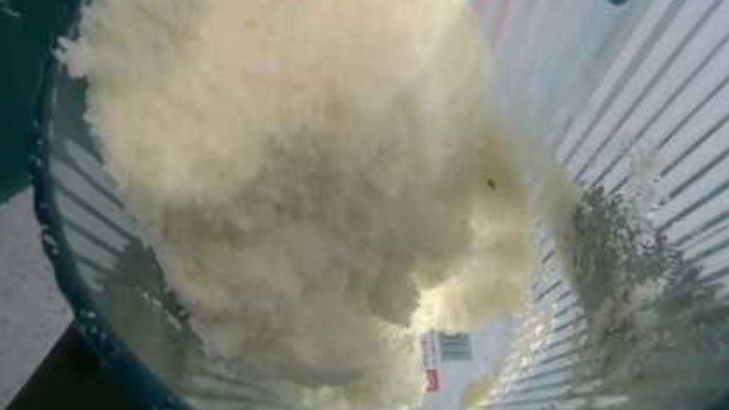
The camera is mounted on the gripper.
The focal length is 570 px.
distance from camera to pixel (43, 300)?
277 millimeters
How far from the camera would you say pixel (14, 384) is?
284 millimeters
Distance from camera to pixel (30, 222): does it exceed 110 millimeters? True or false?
True
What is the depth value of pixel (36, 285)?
270 millimeters
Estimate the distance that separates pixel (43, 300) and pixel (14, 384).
50 millimeters
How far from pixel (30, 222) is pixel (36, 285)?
37 millimeters
